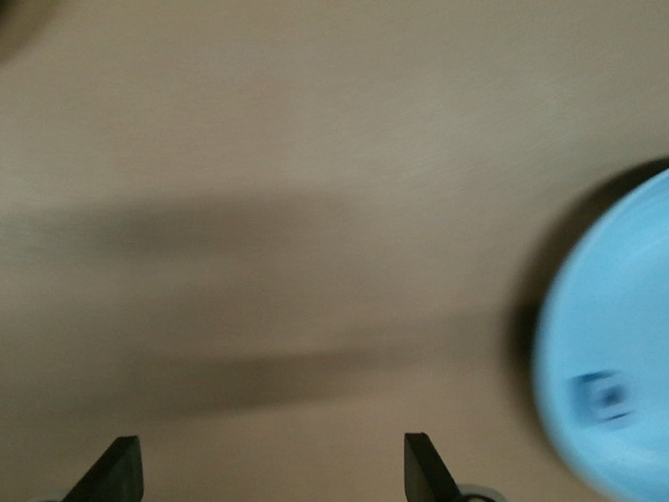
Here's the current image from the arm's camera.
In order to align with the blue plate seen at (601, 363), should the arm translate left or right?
I'd say right.
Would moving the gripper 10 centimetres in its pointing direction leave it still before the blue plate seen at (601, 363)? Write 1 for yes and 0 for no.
0
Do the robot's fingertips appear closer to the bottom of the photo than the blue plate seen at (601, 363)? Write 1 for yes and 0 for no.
1.
